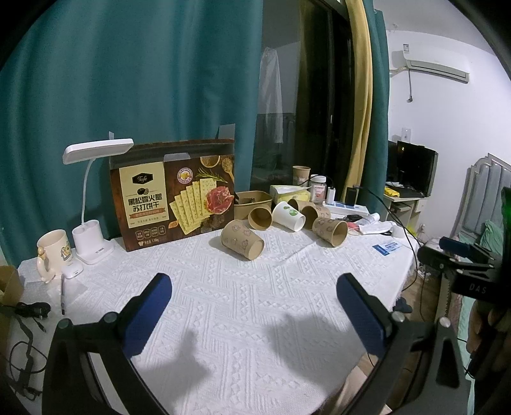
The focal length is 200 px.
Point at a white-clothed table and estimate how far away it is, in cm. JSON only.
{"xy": [243, 303], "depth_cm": 32.5}
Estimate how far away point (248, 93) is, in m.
0.53
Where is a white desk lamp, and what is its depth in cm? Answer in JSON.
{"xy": [88, 238], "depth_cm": 37.1}
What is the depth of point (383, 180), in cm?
101.4
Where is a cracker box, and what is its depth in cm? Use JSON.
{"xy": [174, 195], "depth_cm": 46.2}
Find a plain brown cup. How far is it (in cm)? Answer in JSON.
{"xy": [260, 218], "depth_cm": 60.3}
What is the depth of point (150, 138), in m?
0.47
